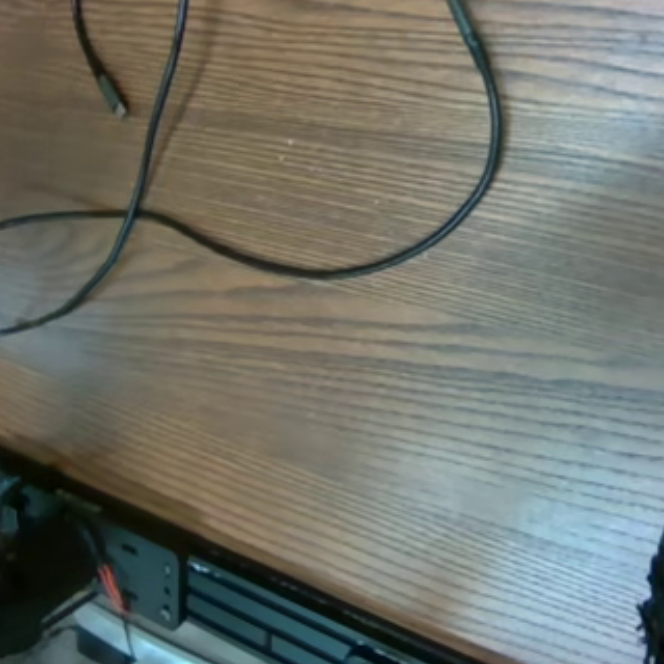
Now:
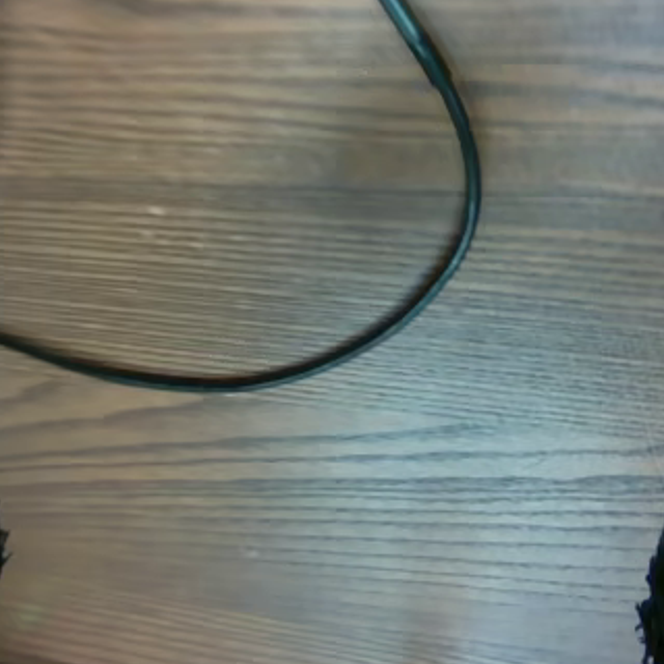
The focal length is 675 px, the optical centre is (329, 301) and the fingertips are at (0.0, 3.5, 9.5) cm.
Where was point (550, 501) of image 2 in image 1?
[532, 396]
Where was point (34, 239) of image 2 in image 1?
[207, 154]
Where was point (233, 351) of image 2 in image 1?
[323, 249]
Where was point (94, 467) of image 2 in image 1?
[213, 330]
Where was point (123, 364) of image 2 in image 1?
[248, 251]
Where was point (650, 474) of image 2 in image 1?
[609, 383]
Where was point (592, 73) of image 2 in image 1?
[587, 71]
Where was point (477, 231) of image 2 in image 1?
[497, 176]
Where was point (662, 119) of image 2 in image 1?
[633, 106]
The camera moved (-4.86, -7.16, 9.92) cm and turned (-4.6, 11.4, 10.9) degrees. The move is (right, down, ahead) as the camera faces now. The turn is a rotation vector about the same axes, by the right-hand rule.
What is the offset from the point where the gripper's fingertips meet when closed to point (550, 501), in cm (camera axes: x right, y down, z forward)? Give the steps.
Same point in image 1: (532, 396)
Lens distortion: small
Corrected for the turn = (532, 396) rotated by (4.6, -11.4, -10.9) degrees = (400, 313)
Parallax in y = 313 - 501 = -188 px
Pixels from centre = 313 - 301 = 12 px
Depth = (focal length · move down - pixels from centre · move ahead) / parallax = (675 · (-7.16) - 12 · 9.92) / (-188) = (-4833 - 119.04) / (-188) = -4952.04 / (-188) = 26.3 cm
Right of the camera = (x - centre x) · depth / focal length = (550 - 329) · 26.3 / 675 = 8.6 cm
Down from the camera = (y - centre y) · depth / focal length = (501 - 301) · 26.3 / 675 = 7.8 cm
Offset = (right, down, depth) - fingertips = (8.6, 7.8, 26.3) - (0.0, 3.5, 9.5) = (8.6, 4.3, 16.8) cm
If I closed now, would that point be between the fingertips? no
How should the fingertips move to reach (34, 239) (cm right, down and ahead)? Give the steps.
Same point in image 1: (207, 154)
Lens distortion: small
Corrected for the turn = (207, 154) rotated by (4.6, -11.4, -10.9) degrees = (24, 127)
Parallax in y = 127 - 239 = -112 px
Pixels from centre = 127 - 301 = -174 px
Depth = (focal length · move down - pixels from centre · move ahead) / parallax = (675 · (-7.16) - (-174) · 9.92) / (-112) = (-4833 - (-1726.08)) / (-112) = -3106.92 / (-112) = 27.7 cm
Right of the camera = (x - centre x) · depth / focal length = (34 - 329) · 27.7 / 675 = -12.1 cm
Down from the camera = (y - centre y) · depth / focal length = (239 - 301) · 27.7 / 675 = -2.5 cm
Offset = (right, down, depth) - fingertips = (-12.1, -2.5, 27.7) - (0.0, 3.5, 9.5) = (-12.1, -6.0, 18.2) cm
If I closed now, would that point be between the fingertips? no
